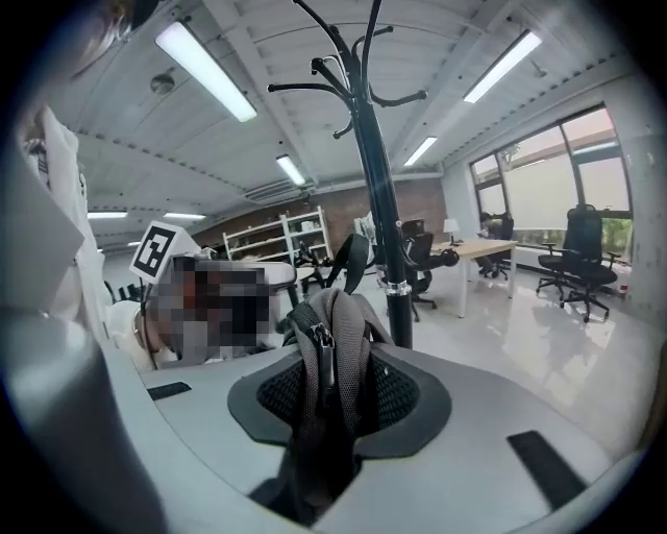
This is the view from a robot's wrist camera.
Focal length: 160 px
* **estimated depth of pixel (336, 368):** 8.4 centimeters
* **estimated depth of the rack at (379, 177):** 24.0 centimeters
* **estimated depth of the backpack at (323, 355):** 8.5 centimeters
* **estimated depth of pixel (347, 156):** 293.3 centimeters
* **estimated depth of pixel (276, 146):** 211.2 centimeters
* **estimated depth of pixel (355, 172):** 375.0 centimeters
